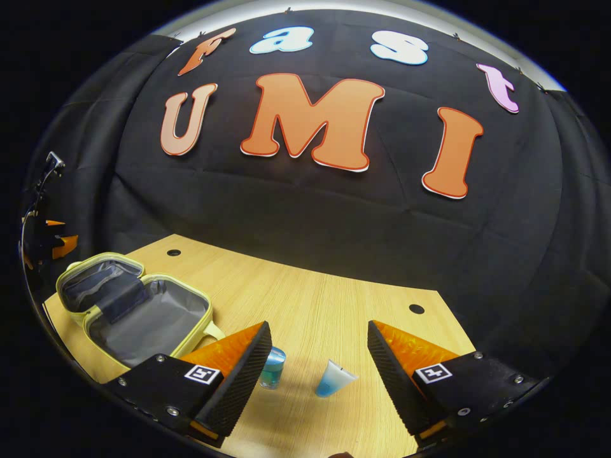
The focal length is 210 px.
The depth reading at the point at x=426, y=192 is 47 cm.
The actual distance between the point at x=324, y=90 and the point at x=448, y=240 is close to 61 cm.
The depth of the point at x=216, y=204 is 62 cm.
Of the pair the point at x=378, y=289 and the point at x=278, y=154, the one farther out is the point at x=378, y=289.
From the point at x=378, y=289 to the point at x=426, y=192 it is 37 cm.
